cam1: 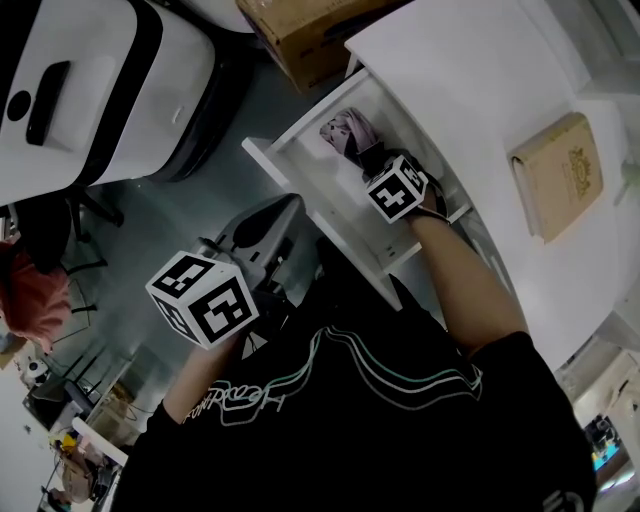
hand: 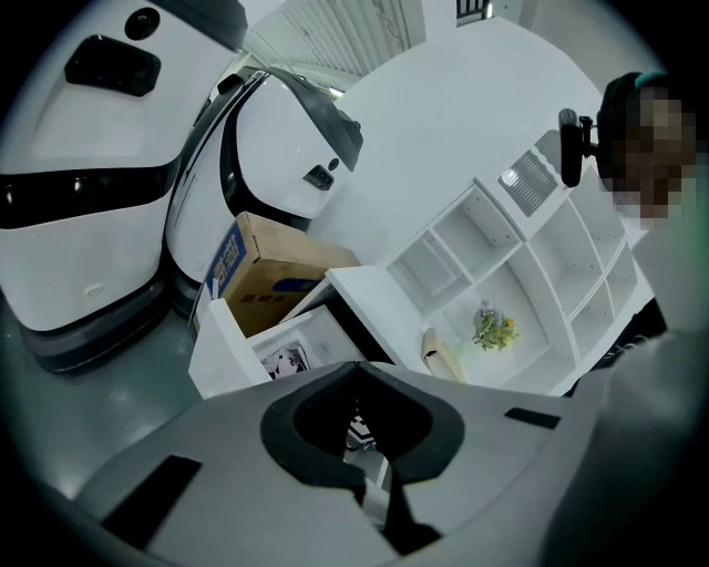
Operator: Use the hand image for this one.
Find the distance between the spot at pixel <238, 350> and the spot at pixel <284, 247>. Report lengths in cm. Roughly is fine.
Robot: The straight-line distance between the spot at pixel <238, 350> and the spot at pixel <284, 247> is 32 centimeters.
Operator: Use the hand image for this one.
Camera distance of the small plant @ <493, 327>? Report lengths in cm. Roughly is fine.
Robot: The small plant @ <493, 327> has a depth from the camera of 60 centimeters.
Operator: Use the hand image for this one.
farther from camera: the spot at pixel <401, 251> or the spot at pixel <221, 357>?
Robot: Of the spot at pixel <401, 251> and the spot at pixel <221, 357>, the one with the larger depth is the spot at pixel <401, 251>.
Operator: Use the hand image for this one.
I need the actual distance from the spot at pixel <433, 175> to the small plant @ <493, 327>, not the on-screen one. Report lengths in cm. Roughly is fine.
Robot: As the crow flies, the spot at pixel <433, 175> to the small plant @ <493, 327> is 82 centimeters.
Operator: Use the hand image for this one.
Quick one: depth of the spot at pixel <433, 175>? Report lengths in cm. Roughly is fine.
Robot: The spot at pixel <433, 175> has a depth from the camera of 76 centimeters.
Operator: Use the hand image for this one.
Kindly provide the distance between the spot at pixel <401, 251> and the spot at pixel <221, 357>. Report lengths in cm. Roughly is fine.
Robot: The spot at pixel <401, 251> and the spot at pixel <221, 357> sit about 64 centimeters from each other.
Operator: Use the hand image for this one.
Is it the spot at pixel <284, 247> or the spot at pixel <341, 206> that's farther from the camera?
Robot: Depth comparison of the spot at pixel <284, 247> and the spot at pixel <341, 206>: the farther is the spot at pixel <341, 206>.
